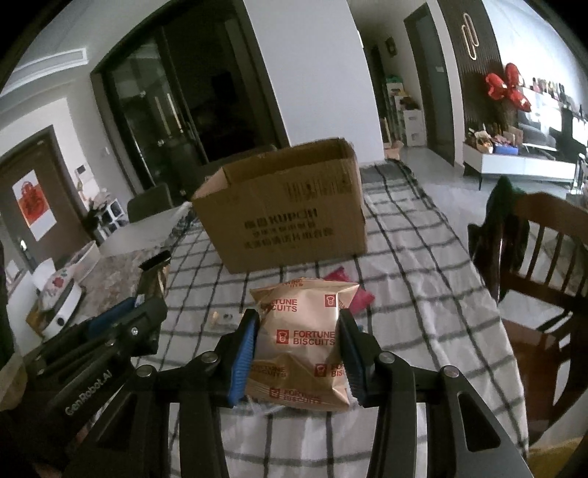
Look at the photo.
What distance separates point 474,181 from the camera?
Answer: It's roughly 172.2 centimetres from the lens.
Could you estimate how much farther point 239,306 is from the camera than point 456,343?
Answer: Point 239,306 sits 13.3 centimetres further back.
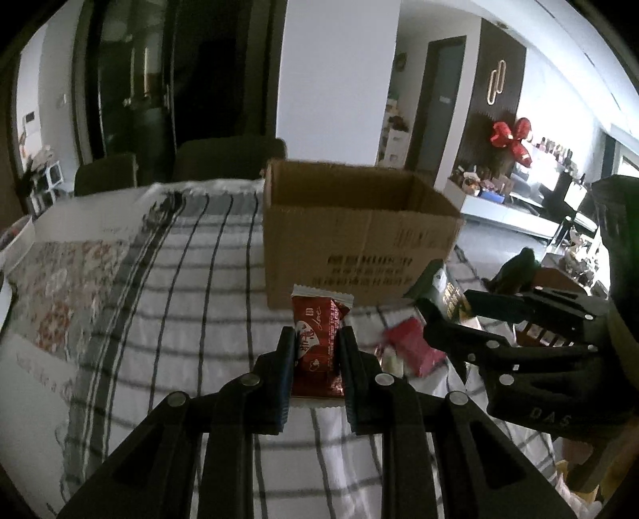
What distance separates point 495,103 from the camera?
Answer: It's roughly 149.8 centimetres from the lens.
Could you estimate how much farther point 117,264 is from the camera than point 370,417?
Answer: Point 117,264 sits 27.3 centimetres further back.
